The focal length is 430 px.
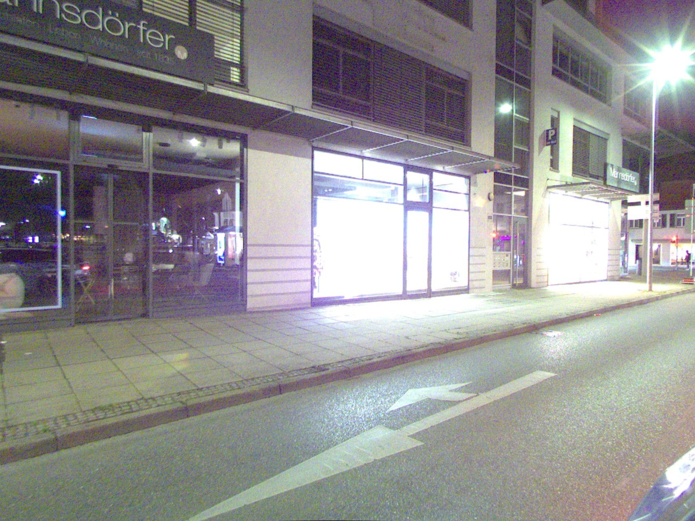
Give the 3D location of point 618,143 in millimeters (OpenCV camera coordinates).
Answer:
(12987, -5417, 21076)

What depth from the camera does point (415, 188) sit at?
16347 mm

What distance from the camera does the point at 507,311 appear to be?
32.2 ft

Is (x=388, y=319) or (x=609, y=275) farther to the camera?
(x=609, y=275)

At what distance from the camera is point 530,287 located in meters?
15.4

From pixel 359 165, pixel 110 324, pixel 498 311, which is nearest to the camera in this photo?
pixel 110 324

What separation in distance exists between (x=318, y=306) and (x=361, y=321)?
5.26 ft

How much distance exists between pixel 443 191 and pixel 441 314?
7170 millimetres

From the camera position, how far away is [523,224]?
54.0 ft

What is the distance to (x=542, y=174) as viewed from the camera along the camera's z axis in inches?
643

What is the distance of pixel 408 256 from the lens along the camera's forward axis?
39.8 ft

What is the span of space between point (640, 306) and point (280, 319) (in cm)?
1014

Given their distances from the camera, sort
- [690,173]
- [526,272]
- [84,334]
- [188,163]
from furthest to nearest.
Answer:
[690,173] > [526,272] > [188,163] > [84,334]

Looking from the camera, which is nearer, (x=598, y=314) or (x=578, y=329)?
(x=578, y=329)

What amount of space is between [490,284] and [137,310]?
1062cm

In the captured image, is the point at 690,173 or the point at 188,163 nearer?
the point at 188,163

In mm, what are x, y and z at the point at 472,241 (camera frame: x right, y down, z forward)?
(3902, -575, 13647)

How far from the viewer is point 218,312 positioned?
822 centimetres

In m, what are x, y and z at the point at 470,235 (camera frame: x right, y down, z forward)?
(3.74, -0.74, 13.29)

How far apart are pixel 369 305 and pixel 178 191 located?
26.7ft

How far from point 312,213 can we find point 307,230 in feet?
1.26

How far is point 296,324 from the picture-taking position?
25.0ft

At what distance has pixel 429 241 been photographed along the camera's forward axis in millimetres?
12214
